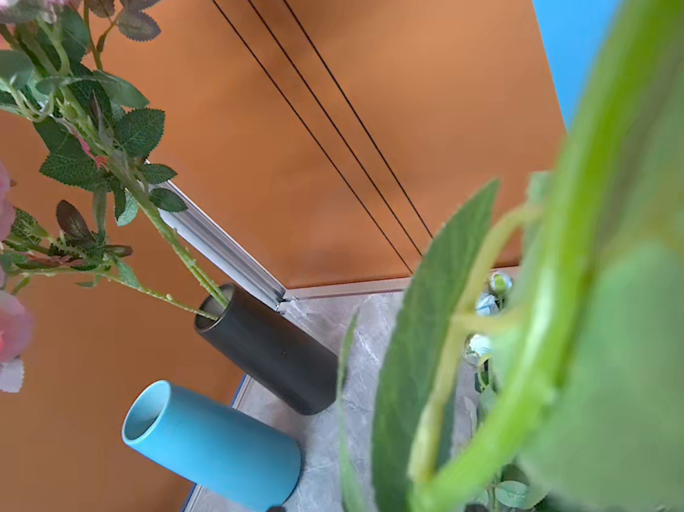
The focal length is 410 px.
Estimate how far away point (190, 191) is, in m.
0.698
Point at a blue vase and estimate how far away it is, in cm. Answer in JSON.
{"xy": [200, 437], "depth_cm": 44.8}
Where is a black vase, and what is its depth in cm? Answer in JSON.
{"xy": [276, 352], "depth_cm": 52.0}
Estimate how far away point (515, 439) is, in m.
0.089
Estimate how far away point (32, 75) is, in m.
0.196
